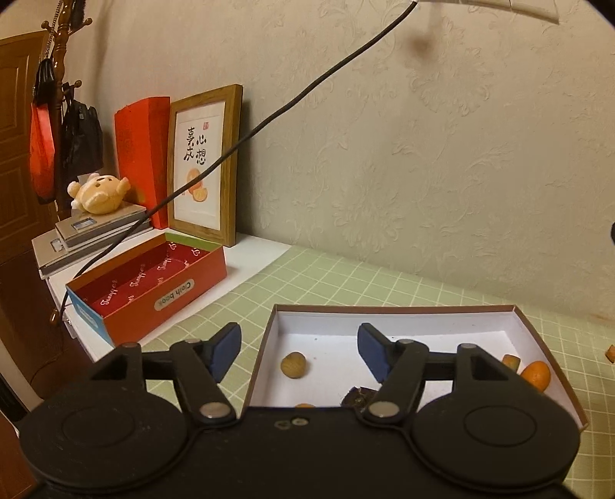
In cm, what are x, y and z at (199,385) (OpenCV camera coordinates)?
(-2.8, 3.5, 7.0)

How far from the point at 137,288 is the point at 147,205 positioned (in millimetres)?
356

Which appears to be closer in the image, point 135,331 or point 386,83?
point 135,331

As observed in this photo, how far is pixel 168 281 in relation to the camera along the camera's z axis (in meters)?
0.366

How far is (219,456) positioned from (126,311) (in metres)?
0.331

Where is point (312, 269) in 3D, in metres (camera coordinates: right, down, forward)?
(0.017, 0.016, 0.492)

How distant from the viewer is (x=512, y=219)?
1.179 feet

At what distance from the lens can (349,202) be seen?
50.8 centimetres

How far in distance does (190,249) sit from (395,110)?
0.433 meters

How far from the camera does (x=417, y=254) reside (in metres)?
0.476

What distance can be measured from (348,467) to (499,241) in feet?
1.532

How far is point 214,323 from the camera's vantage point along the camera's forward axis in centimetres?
36.4

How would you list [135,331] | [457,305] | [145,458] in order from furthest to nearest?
[457,305]
[135,331]
[145,458]

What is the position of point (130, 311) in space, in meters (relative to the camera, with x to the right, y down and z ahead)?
(-0.218, 0.065, 0.311)

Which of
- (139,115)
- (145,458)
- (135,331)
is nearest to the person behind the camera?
(145,458)

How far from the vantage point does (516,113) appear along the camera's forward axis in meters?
0.293

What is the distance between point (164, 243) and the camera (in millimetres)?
529

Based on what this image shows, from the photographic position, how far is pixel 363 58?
0.380 meters

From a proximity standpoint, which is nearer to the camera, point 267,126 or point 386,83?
point 386,83

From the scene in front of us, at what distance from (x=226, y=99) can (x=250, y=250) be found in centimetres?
31.7

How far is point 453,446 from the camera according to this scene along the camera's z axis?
0.044 metres

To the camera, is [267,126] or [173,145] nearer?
[267,126]

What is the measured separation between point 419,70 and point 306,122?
0.228 metres
